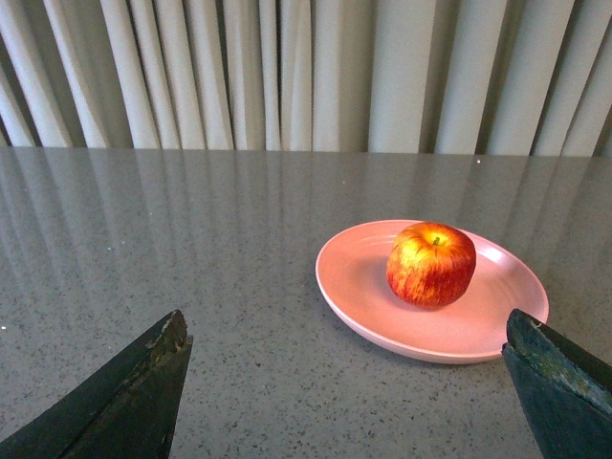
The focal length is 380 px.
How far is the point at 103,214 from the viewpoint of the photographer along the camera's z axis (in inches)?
19.31

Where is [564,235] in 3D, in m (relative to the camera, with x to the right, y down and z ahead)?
(0.317, 0.001, 0.464)

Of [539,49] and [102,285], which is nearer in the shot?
[102,285]

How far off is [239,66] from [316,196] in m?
0.275

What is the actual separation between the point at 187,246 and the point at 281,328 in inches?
6.70

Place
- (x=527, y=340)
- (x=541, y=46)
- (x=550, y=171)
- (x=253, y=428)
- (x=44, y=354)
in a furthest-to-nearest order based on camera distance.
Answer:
(x=550, y=171) > (x=541, y=46) > (x=44, y=354) > (x=253, y=428) > (x=527, y=340)

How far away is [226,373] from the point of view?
273 millimetres

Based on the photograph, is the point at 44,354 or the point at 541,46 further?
the point at 541,46

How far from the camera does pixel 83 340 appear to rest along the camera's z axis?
299 mm

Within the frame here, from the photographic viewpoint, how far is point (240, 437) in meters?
0.231

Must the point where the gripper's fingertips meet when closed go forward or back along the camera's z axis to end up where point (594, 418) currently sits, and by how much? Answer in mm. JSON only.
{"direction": "back", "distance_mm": 30}

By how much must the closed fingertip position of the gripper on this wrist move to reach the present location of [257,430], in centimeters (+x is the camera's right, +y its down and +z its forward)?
(-3.9, 10.0, 13.3)

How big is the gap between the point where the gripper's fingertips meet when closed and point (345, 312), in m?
0.222

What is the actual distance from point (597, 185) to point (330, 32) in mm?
493

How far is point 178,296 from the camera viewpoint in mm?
348

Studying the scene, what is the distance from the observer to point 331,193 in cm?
56.3

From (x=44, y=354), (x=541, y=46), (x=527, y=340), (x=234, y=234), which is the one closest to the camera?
(x=527, y=340)

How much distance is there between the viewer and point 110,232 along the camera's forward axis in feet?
1.478

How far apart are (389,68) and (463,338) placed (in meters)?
0.510

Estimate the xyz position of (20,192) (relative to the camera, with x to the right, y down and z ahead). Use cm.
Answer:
(-41.4, -6.2, 54.8)

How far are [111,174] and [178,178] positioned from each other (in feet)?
0.375

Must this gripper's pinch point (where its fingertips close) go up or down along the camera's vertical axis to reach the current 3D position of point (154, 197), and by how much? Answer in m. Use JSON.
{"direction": "up", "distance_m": 0.075}

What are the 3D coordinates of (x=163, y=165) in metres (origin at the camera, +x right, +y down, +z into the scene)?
(-0.243, -0.119, 0.652)

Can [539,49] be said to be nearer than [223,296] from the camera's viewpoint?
No

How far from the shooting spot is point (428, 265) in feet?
0.961

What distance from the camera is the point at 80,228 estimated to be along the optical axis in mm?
459

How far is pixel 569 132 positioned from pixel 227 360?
76.0 cm
